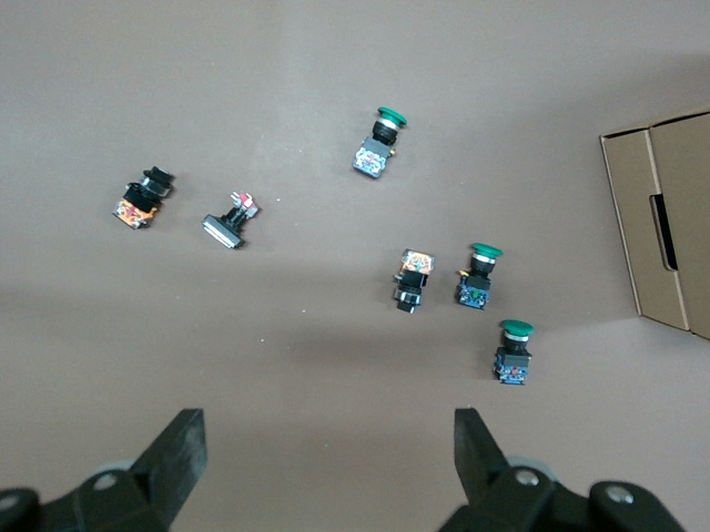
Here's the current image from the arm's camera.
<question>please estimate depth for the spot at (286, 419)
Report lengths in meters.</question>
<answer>0.576 meters</answer>
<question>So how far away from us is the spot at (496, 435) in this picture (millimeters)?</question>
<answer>583 millimeters</answer>
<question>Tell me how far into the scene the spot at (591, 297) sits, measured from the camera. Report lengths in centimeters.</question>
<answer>55.9 centimeters</answer>
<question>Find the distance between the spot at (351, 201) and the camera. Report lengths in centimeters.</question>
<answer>53.7 centimeters</answer>
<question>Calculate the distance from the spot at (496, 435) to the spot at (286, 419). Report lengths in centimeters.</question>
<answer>28.6 centimeters</answer>
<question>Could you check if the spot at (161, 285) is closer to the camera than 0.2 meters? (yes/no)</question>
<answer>No</answer>
